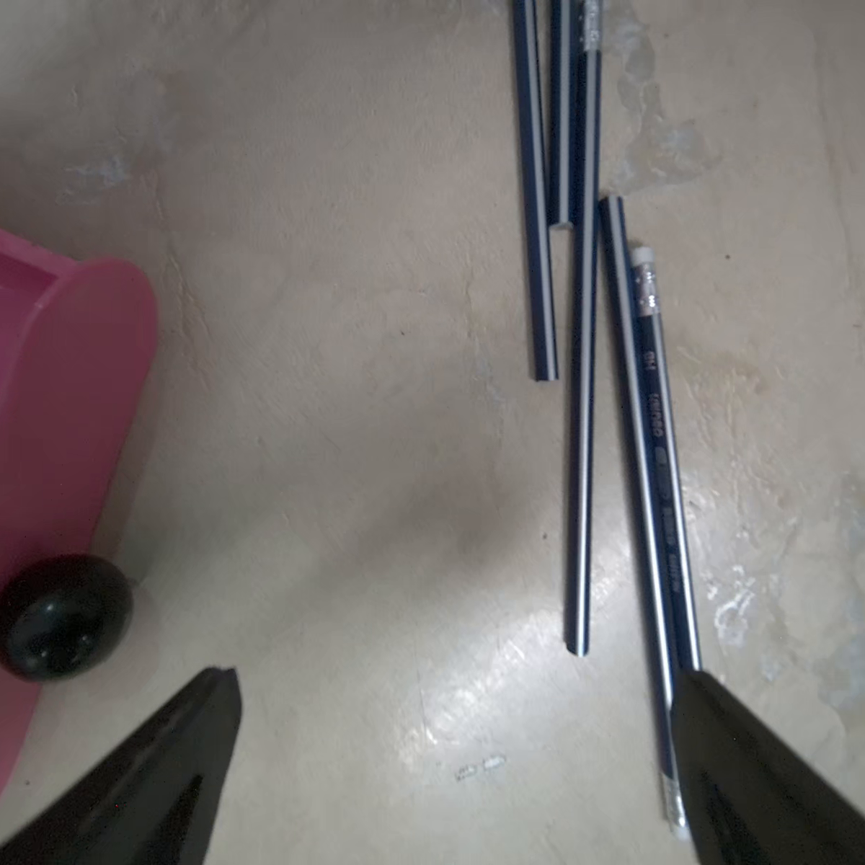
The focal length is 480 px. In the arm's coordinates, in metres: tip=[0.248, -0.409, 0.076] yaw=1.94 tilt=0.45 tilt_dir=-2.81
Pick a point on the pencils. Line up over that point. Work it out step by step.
Pencils: at (579, 449)
Spot straight below the gripper: (464, 590)
Gap right in the picture: about 0.036 m
Gap up in the picture: about 0.042 m
Picture right, in the arm's axes = (cos(yaw), sin(yaw)) = (cos(1.94), sin(1.94)) = (-0.361, 0.933)
Picture up, in the arm's axes = (-sin(yaw), cos(yaw)) = (-0.933, -0.361)
Move = gap right * picture right + gap up * picture up = 0.036 * (-0.361, 0.933) + 0.042 * (-0.933, -0.361) = (-0.052, 0.018) m
Goal = tip + move = (0.248, -0.409) + (-0.052, 0.018) = (0.196, -0.391) m
Distance to move = sqrt((-0.052)^2 + 0.018^2) = 0.055 m
Lined up to begin with (within 0.02 m)? 0.055 >= 0.02, so no
